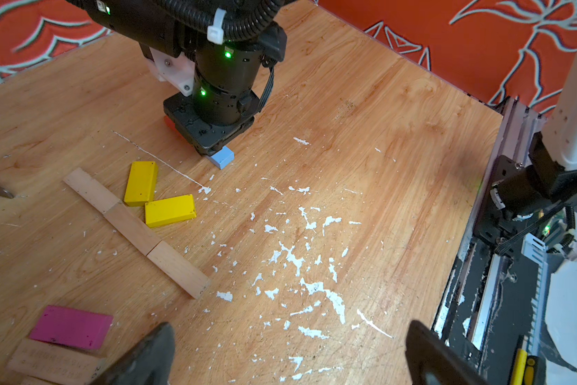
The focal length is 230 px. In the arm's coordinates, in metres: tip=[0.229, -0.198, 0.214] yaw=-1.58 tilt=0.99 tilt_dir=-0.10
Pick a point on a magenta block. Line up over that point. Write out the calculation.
Magenta block: pixel (71, 327)
Where the gripper would land: (267, 338)
Gap right in the image ≈ -0.197 m
Gap up in the image ≈ 0.009 m
Image right, in the arm's axes = (cos(yaw), sin(yaw)) = (cos(-1.58), sin(-1.58)) = (-0.009, -1.000)
Image up, in the arm's axes = (-sin(yaw), cos(yaw)) = (1.000, -0.009)
Move = gap right · image right + gap up · image up = -0.197 · (-0.009, -1.000) + 0.009 · (1.000, -0.009) = (0.011, 0.197) m
Goal = tip + move = (0.229, -0.198) + (0.011, 0.197) = (0.240, -0.001) m
Distance to move = √(0.011² + 0.197²) = 0.197 m
Lined up before the move (within 0.02 m)? 0.197 ≥ 0.02, so no
